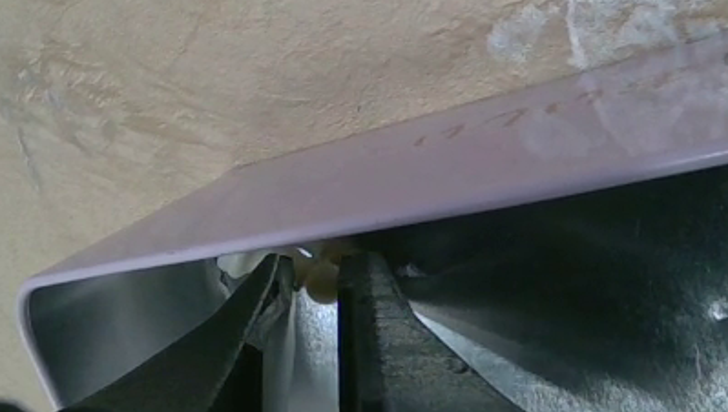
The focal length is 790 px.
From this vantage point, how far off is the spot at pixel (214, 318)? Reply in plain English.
The camera sees the spot at pixel (214, 318) at a depth of 110 millimeters.
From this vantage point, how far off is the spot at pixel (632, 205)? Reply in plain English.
The camera sees the spot at pixel (632, 205) at a depth of 119 millimeters.
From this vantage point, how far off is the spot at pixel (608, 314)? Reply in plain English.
The camera sees the spot at pixel (608, 314) at a depth of 130 millimeters.
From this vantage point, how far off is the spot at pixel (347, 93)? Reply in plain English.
The camera sees the spot at pixel (347, 93) at a depth of 143 millimeters.
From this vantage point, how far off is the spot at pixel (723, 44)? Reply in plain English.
The camera sees the spot at pixel (723, 44) at a depth of 105 millimeters.
